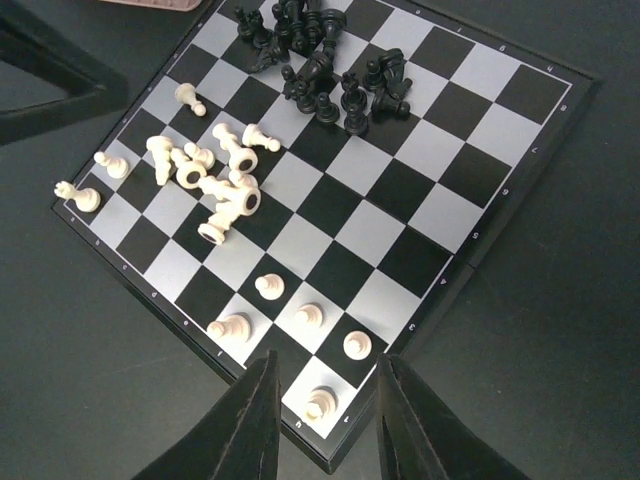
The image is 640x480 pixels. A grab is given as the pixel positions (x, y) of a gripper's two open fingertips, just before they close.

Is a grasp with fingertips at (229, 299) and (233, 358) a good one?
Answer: Yes

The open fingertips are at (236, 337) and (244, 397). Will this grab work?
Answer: No

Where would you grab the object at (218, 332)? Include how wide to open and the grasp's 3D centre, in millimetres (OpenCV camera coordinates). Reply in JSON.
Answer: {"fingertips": [[205, 344], [263, 312]], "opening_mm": 41, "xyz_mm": [-49, 53, 235]}

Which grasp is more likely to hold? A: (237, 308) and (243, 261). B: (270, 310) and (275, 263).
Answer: B

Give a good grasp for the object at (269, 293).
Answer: [[271, 317], [272, 257]]

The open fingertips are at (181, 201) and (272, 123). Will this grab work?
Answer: Yes

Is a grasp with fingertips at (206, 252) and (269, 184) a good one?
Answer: Yes

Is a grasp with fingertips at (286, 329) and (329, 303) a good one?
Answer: No

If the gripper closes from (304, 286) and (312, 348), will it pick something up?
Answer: Yes

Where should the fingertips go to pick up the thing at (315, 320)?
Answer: [[279, 318], [340, 314]]

